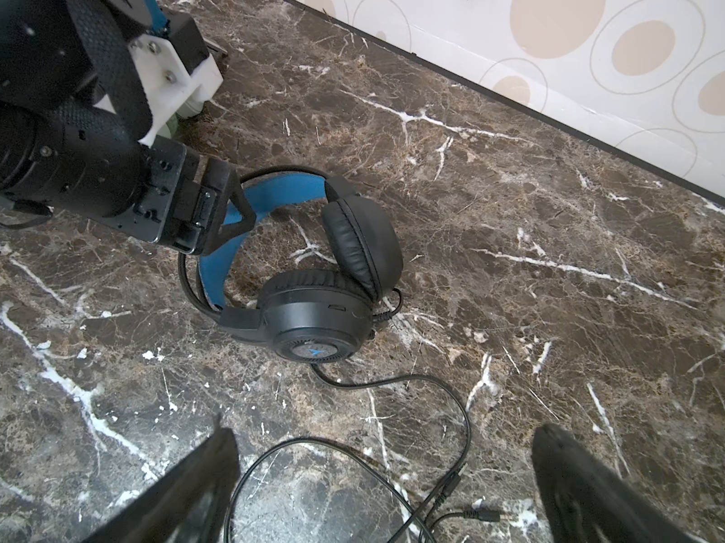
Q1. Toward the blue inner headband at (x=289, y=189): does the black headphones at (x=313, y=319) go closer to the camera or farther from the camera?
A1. farther

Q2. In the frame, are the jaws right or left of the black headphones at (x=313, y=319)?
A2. right

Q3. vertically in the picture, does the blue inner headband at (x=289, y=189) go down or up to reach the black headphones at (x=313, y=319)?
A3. down

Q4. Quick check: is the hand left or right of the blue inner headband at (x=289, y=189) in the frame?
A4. right

